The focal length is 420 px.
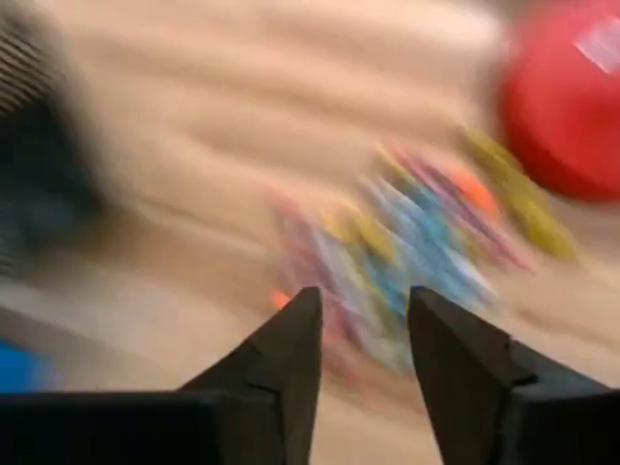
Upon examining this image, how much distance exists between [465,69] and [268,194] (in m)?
0.16

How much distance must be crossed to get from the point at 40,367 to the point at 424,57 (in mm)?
310

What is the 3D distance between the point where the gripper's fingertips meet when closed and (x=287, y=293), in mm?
149

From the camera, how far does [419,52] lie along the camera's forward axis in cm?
27.8

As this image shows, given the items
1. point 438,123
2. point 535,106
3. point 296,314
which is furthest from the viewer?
point 438,123

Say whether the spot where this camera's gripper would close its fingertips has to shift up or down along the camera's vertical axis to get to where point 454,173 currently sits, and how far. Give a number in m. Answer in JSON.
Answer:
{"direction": "up", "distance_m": 0.055}

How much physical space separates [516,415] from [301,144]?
0.23 metres

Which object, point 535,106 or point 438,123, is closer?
point 535,106

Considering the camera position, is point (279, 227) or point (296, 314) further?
point (279, 227)

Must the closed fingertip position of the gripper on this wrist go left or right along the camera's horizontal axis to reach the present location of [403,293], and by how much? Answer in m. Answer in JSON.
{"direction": "right", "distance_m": 0.040}

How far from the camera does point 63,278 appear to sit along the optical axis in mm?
264

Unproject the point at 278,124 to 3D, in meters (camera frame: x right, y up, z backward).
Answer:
(-0.020, 0.070, -0.275)

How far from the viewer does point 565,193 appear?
0.827 feet

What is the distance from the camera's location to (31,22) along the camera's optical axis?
0.27m

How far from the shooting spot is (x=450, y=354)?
77 millimetres

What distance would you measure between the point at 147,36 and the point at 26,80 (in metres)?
0.09

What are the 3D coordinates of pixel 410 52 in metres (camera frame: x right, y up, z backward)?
(0.068, 0.122, -0.278)

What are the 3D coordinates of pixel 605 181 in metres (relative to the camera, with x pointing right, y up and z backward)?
(0.172, 0.030, -0.234)

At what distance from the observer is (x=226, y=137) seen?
10.82 inches

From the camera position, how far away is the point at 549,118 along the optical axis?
9.39 inches

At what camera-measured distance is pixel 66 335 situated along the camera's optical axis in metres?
0.26

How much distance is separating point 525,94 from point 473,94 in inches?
1.41

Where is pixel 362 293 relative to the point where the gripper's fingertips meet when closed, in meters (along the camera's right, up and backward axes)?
(0.016, -0.019, -0.142)

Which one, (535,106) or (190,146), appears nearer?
(535,106)

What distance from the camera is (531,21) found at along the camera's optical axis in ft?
0.84

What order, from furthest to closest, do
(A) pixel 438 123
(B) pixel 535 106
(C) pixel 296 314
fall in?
(A) pixel 438 123 → (B) pixel 535 106 → (C) pixel 296 314

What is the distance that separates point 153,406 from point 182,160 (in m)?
0.26
